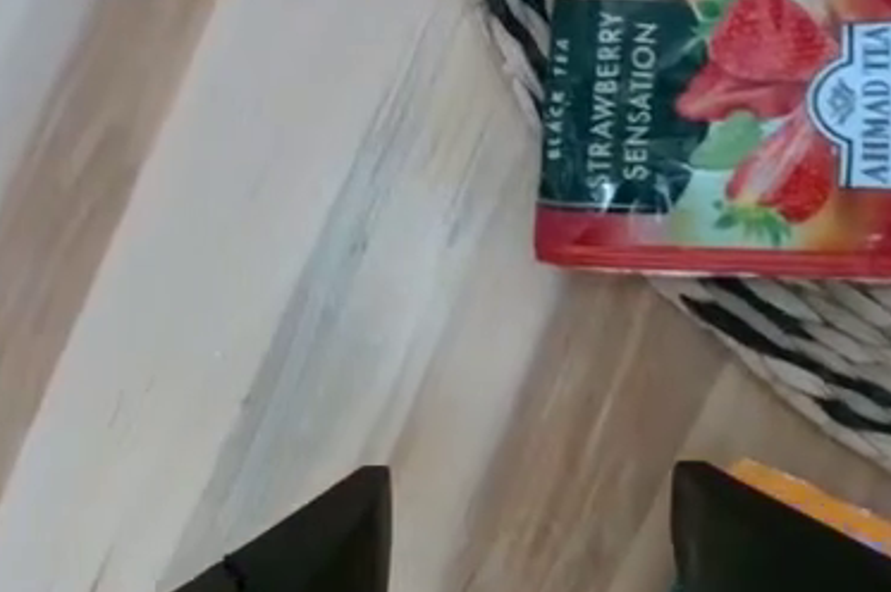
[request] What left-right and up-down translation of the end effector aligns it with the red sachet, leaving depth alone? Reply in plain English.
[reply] Move 4.0 cm right and 5.2 cm up.
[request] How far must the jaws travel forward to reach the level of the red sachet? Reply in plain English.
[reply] 5.2 cm or so.
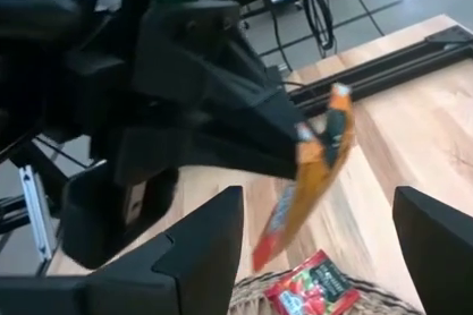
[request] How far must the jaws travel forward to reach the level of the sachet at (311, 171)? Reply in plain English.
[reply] 1.4 cm or so.
